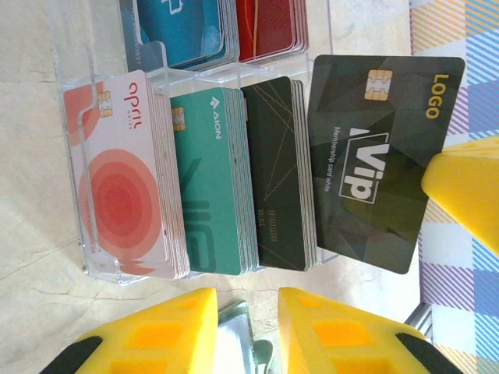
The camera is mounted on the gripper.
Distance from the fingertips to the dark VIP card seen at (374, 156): 0.076 metres.
